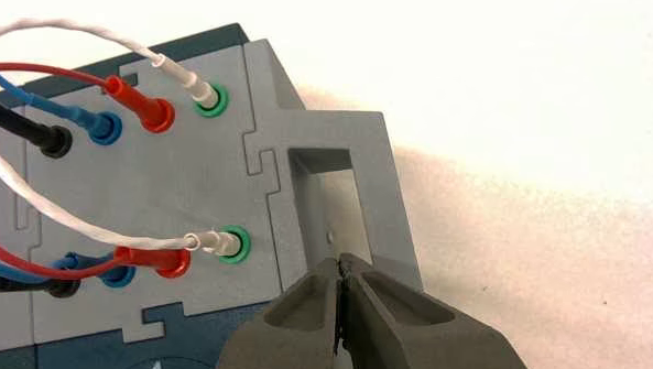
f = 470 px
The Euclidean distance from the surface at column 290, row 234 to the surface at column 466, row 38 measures 6.5 in.
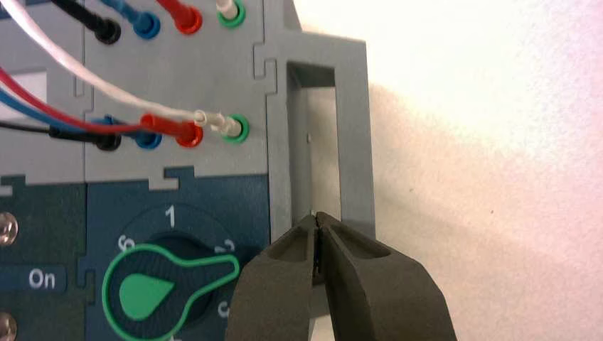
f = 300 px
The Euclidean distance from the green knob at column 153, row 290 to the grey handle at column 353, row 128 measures 4.3 in.
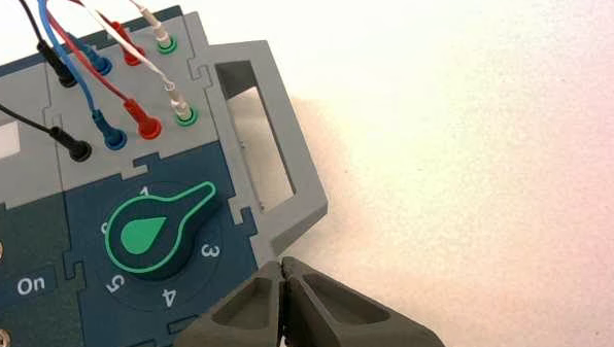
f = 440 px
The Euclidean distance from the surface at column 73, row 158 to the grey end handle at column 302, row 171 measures 5.5 in.
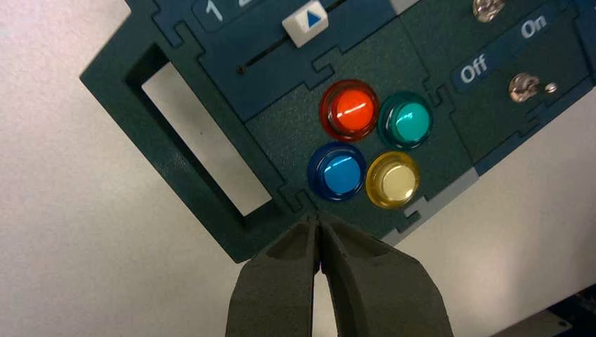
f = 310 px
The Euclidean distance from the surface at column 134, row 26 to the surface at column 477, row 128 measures 7.0 in.
